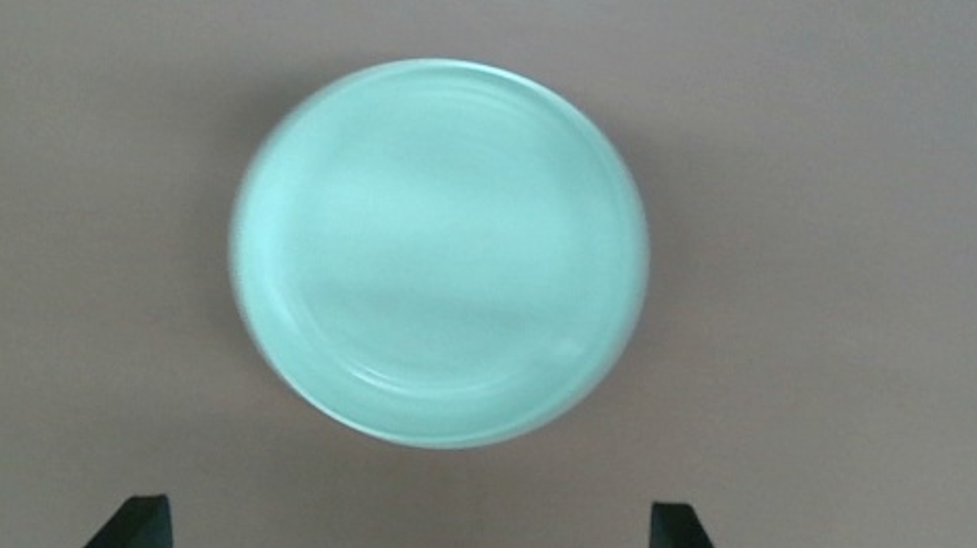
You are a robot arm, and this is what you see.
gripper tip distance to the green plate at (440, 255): 25.8 cm
